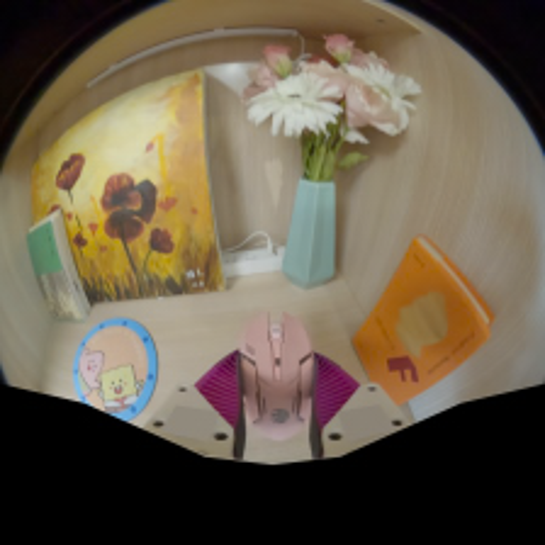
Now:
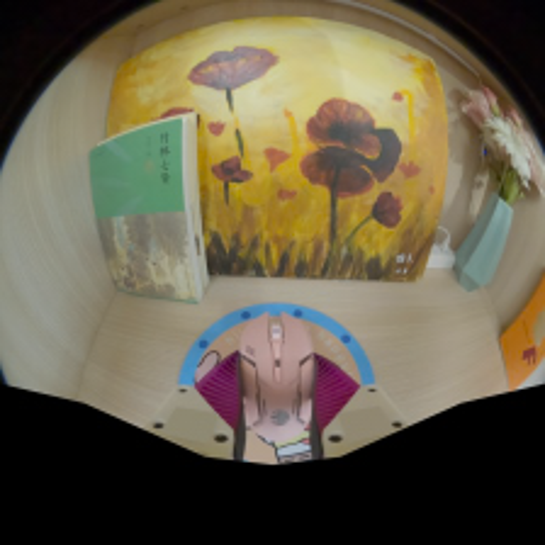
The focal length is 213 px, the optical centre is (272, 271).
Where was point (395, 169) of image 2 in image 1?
[156, 208]
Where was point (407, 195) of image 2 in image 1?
[172, 225]
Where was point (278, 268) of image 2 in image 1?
[116, 295]
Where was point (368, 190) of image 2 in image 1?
[143, 232]
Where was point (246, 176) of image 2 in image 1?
[85, 242]
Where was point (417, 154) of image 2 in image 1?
[171, 188]
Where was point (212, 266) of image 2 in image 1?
[90, 297]
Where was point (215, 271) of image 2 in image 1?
[91, 300]
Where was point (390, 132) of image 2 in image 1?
[145, 182]
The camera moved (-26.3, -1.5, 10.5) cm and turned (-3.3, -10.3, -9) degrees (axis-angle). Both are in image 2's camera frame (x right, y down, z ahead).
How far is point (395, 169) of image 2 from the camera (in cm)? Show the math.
In image 1: (156, 208)
Lens distortion: too large to triangulate
Depth ≈ 20.6 cm
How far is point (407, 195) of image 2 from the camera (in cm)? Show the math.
In image 1: (172, 225)
Lens distortion: too large to triangulate
Depth ≈ 22.1 cm
